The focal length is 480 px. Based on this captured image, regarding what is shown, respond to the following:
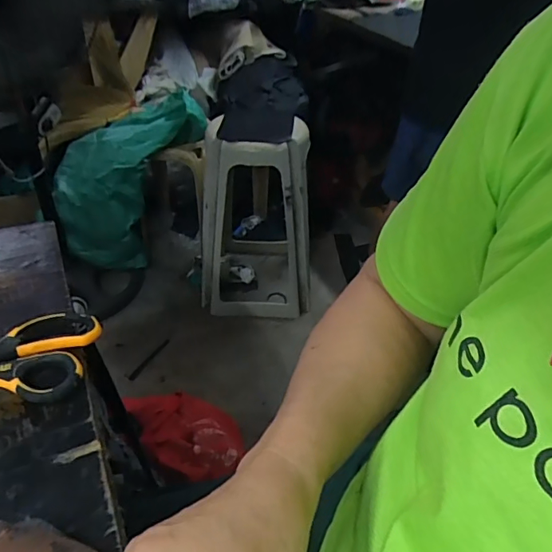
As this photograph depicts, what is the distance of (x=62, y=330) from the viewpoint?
0.424 metres

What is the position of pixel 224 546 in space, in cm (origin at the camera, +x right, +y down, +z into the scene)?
(-2.2, 11.4, 20.3)

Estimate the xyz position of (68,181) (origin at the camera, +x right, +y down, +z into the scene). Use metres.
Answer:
(-0.677, -0.308, 1.570)

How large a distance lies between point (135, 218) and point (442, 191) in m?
1.385

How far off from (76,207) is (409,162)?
1005 millimetres

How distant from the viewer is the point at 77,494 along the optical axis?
0.314 metres

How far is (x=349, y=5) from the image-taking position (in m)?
1.406

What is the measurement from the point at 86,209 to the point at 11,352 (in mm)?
1153

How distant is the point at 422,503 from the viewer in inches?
9.35

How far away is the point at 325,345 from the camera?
336 mm

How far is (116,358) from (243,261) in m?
0.545

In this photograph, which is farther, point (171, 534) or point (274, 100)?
point (274, 100)

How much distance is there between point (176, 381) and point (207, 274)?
0.352m

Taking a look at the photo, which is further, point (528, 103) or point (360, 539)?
point (360, 539)

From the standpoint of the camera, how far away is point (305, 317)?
1.510 meters

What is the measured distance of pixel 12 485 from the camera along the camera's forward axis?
31.9 cm

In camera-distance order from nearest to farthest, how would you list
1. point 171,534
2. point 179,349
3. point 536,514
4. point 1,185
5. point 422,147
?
point 536,514
point 171,534
point 422,147
point 179,349
point 1,185

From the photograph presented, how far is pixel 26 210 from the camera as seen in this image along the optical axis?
175.9 cm

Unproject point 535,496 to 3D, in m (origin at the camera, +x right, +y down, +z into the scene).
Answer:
(0.100, 0.085, 0.186)

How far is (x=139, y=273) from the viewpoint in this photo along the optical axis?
5.483ft

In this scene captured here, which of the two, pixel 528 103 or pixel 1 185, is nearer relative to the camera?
pixel 528 103

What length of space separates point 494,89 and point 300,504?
21.8 centimetres

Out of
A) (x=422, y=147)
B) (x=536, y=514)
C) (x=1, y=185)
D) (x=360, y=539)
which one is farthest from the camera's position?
(x=1, y=185)
